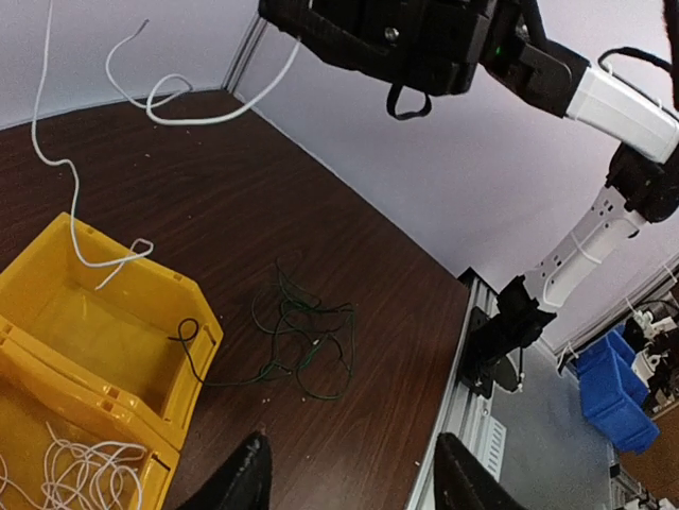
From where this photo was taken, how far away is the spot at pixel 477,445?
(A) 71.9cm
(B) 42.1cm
B
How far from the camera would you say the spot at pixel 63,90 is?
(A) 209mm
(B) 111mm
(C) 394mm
C
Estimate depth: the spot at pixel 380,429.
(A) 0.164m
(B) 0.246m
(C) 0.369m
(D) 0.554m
C
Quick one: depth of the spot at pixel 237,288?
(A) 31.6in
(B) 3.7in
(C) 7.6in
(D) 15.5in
D
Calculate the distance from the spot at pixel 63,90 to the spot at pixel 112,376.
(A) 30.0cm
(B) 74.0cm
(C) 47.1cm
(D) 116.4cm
C
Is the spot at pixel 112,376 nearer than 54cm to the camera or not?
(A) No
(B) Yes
B
